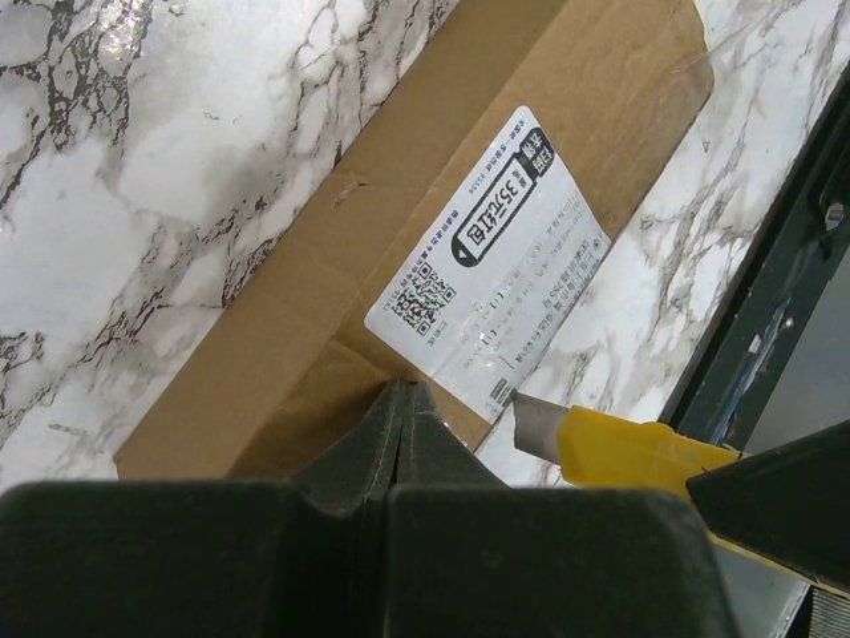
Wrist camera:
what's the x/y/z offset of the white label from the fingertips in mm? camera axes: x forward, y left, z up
[4, -20, 24]
